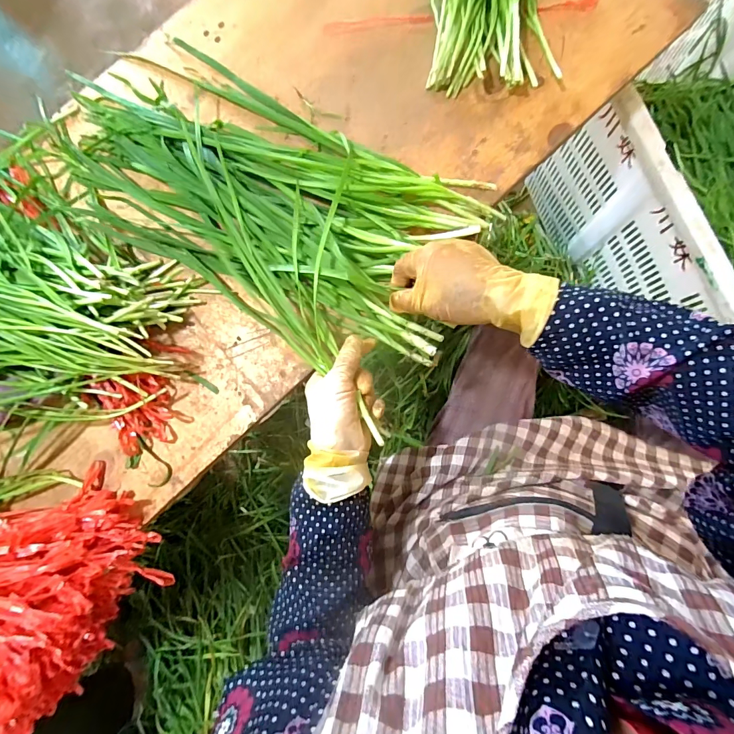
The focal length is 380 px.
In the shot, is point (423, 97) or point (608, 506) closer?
point (608, 506)

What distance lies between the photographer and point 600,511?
37.4cm

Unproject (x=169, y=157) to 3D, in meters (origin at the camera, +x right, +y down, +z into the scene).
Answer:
(-0.220, -0.233, 0.419)

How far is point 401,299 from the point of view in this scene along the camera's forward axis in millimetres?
342

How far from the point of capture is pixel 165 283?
41.6 centimetres

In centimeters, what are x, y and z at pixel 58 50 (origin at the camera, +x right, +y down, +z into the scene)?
(-103.3, -106.0, 126.3)

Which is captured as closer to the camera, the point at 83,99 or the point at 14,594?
the point at 14,594

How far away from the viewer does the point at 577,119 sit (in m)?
0.42

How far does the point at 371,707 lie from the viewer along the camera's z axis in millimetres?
181

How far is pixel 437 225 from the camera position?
1.299 feet

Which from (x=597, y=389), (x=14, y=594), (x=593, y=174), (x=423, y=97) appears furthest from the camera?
(x=593, y=174)

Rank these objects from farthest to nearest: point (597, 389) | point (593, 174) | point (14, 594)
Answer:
point (593, 174)
point (14, 594)
point (597, 389)

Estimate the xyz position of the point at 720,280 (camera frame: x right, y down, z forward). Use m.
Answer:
(0.430, -0.105, 0.458)

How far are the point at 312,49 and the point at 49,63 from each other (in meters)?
1.42

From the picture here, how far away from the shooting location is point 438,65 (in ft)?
1.40

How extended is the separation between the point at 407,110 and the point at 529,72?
5.67 inches

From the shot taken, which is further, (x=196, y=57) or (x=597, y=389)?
(x=196, y=57)

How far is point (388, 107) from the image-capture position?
0.44m

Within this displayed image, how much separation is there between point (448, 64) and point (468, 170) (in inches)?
4.78

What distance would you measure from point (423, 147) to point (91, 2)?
1653 mm

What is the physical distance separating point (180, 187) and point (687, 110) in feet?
2.89

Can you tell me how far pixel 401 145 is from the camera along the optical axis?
0.43 meters

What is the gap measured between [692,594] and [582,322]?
15.9 centimetres
